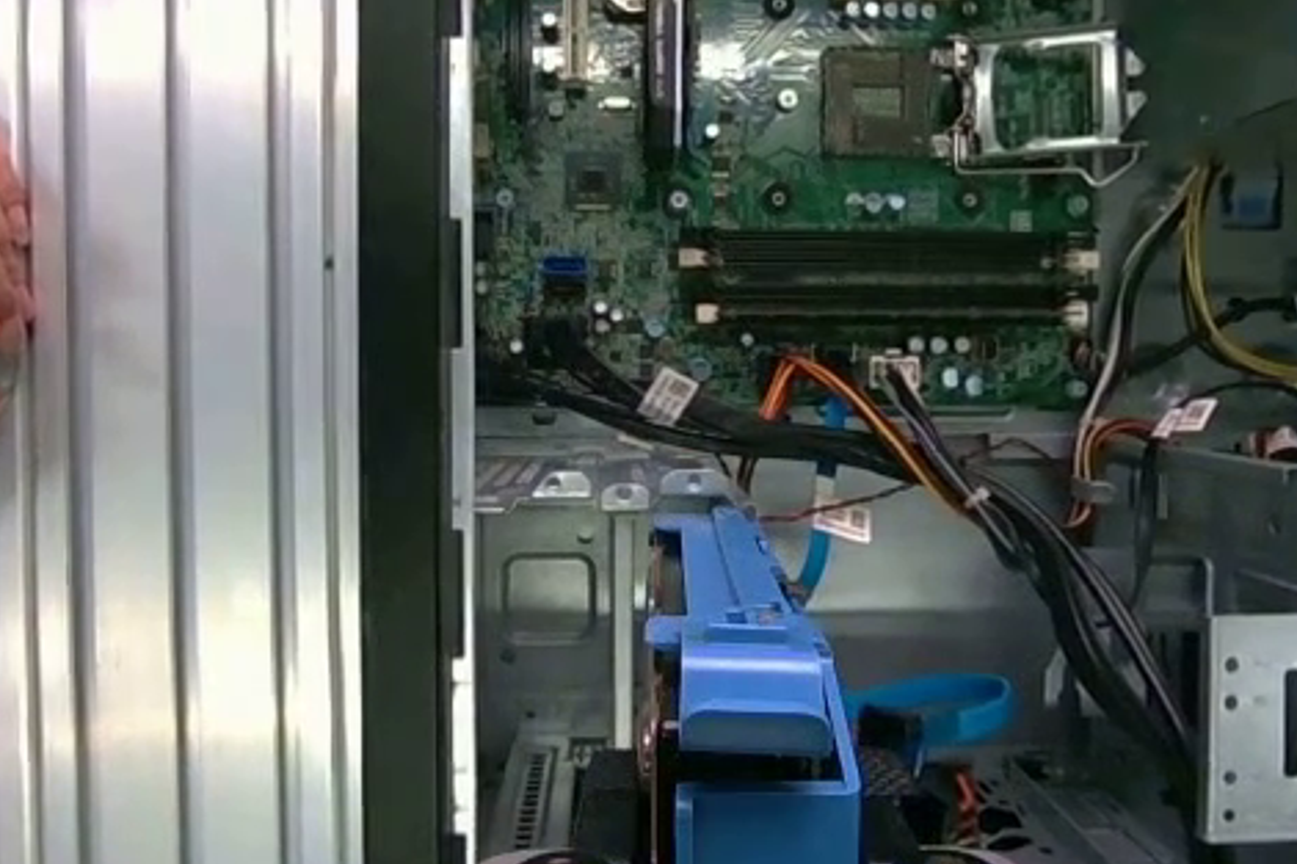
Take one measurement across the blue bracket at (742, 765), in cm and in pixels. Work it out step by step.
Physical size ≈ 2.1 cm
Endpoints: (679, 771), (853, 757)
Size in the image = sqrt((853 - 679)^2 + (771 - 757)^2) = 175 px
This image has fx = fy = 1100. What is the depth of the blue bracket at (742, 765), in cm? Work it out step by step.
Distance from the camera = focal length * physical size / size in the image = 1100 * 2.1 / 175 = 13.2 cm
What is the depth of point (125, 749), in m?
0.43
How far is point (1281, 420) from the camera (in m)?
0.42
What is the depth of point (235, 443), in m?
0.43
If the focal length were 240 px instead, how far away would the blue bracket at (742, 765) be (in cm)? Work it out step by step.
Distance from the camera = focal length * physical size / size in the image = 240 * 2.1 / 175 = 2.9 cm
